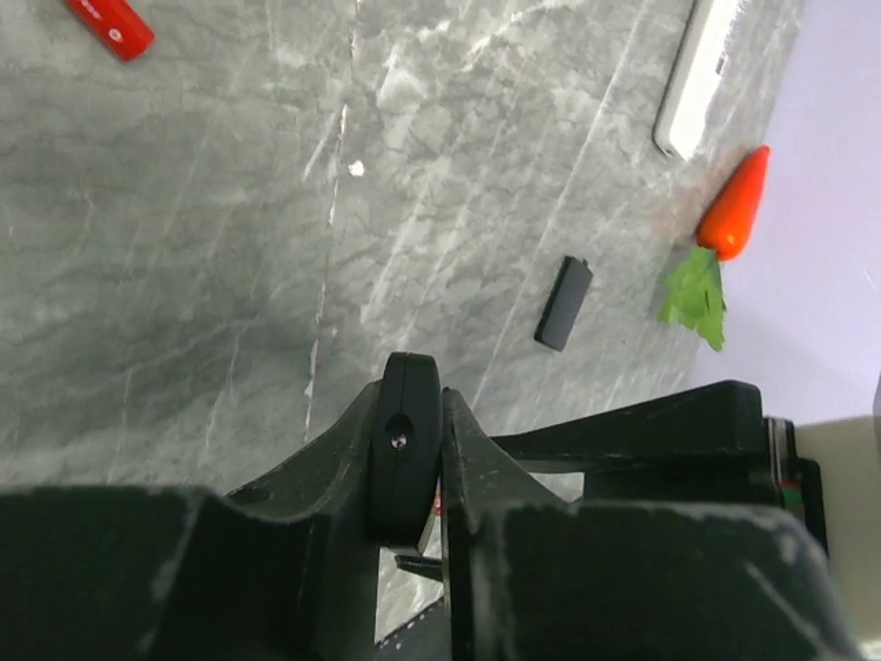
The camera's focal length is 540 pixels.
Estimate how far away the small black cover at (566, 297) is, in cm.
34.3
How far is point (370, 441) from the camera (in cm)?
10.2
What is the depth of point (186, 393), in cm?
17.0
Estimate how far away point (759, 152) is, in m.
0.563
